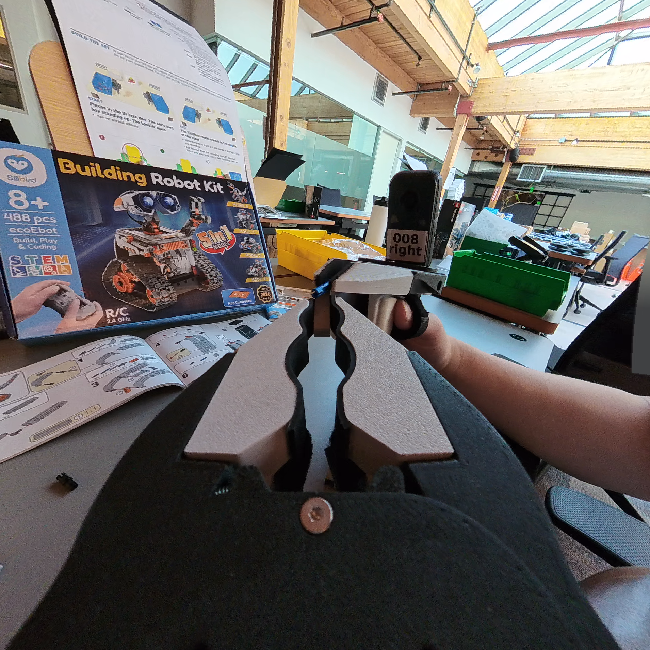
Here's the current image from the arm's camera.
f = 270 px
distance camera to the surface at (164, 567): 4.4 cm
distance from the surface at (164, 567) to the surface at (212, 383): 4.5 cm
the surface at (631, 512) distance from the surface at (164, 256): 155.7 cm
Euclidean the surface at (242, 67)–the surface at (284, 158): 323.1 cm
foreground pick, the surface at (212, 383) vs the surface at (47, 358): The surface at (212, 383)
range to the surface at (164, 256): 38.0 cm
